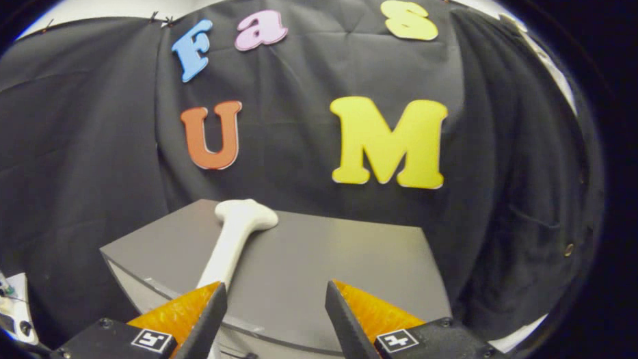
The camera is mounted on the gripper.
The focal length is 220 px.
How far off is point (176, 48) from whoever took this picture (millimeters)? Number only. 638
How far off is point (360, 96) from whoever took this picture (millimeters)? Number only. 627
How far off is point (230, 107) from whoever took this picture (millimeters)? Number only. 682
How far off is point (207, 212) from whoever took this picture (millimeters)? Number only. 431
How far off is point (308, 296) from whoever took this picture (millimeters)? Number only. 213
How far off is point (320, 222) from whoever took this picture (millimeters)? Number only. 422
